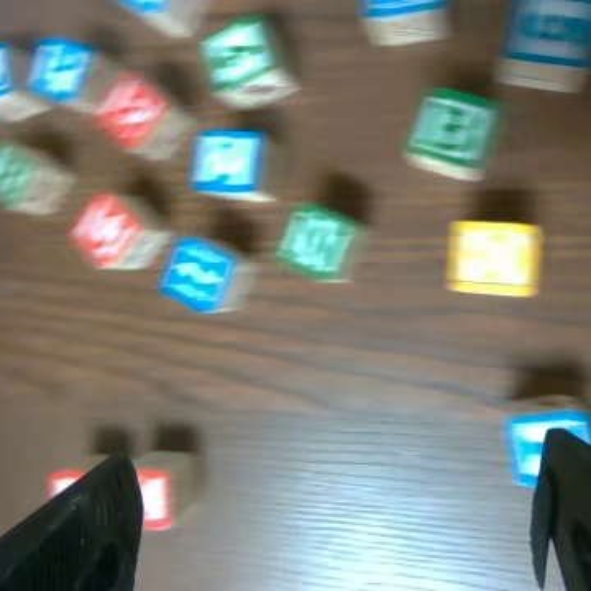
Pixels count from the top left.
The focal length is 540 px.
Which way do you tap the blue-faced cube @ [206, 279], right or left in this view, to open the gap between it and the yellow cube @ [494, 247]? left
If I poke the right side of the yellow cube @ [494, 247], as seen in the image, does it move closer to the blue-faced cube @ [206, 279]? yes
